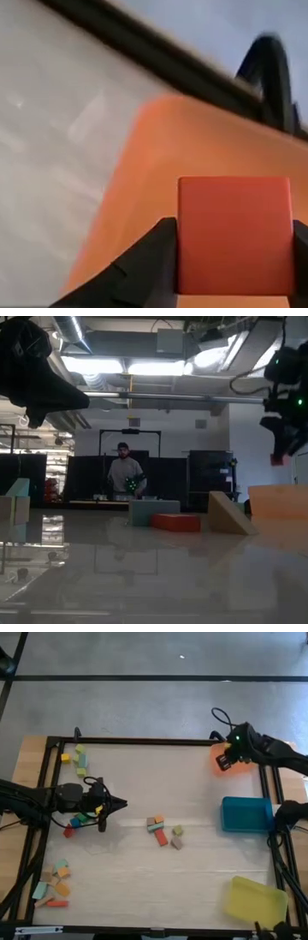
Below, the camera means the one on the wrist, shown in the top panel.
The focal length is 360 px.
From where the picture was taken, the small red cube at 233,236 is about 93 millimetres away.
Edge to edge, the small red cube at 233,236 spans 29 millimetres.
